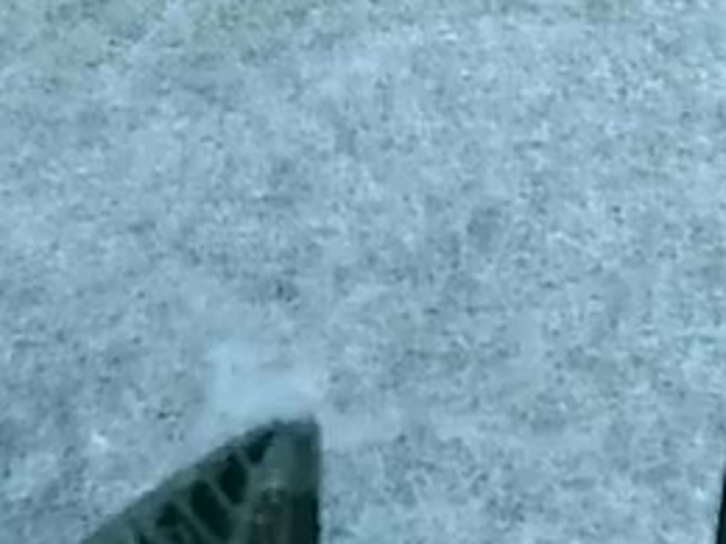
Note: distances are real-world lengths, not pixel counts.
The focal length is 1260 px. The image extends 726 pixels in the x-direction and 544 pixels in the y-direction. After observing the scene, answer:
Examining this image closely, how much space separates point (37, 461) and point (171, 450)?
0.017 metres

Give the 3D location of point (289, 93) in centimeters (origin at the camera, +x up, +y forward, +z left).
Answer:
(2.6, 18.5, 1.1)

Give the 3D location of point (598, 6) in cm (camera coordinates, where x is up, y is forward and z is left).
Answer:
(4.1, 19.3, -3.7)

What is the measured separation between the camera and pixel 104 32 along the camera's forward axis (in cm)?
18.8

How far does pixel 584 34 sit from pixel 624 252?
3.7cm

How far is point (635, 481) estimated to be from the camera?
164 mm

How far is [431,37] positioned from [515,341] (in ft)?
0.164

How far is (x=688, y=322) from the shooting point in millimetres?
173

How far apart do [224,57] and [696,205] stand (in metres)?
0.073

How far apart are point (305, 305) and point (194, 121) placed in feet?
0.108

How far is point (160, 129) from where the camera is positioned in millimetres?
182

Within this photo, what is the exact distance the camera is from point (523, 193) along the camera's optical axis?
18.0cm

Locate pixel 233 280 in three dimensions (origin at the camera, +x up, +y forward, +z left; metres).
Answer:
(-0.001, 0.173, 0.018)

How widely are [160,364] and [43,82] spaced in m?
0.047

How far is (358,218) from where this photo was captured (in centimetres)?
17.7

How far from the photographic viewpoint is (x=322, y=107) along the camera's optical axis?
184 mm

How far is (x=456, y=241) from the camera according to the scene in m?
0.177

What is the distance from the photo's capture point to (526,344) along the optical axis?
0.561 feet
